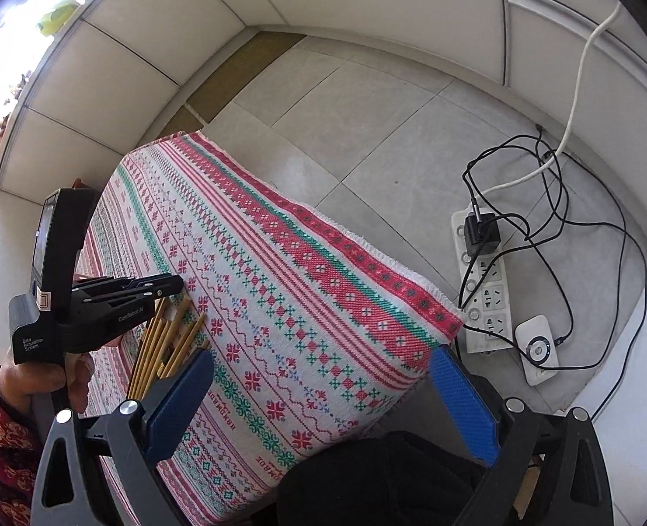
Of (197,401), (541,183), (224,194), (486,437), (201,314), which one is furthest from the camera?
(541,183)

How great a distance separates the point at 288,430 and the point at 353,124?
0.555 m

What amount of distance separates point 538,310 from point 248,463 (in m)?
0.411

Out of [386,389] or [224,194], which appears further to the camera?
[224,194]

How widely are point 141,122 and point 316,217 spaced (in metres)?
1.187

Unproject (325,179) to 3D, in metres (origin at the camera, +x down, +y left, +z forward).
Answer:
(-0.165, -0.003, 0.516)

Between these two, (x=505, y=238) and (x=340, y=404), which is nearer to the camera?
(x=340, y=404)

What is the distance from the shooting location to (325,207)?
0.500 metres

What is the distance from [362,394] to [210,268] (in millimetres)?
164

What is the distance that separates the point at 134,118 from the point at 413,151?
3.733ft

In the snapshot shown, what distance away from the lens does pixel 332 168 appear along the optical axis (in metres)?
0.515

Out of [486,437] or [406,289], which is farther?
[406,289]

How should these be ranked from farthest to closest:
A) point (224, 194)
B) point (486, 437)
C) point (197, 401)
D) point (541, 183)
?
point (541, 183) > point (224, 194) > point (197, 401) > point (486, 437)

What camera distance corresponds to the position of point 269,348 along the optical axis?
181 mm

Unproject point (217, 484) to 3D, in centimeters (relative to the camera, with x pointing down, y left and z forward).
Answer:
(20.6, 9.9, 17.3)

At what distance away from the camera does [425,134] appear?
446mm

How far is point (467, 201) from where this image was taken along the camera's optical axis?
388 mm

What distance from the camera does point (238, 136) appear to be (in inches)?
26.98

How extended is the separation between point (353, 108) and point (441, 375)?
58.8cm

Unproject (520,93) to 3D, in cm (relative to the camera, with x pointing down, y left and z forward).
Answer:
(-29.0, -33.1, 29.3)

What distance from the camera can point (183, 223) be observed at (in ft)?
0.863

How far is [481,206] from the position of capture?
0.367 metres

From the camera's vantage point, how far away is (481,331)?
0.313 m
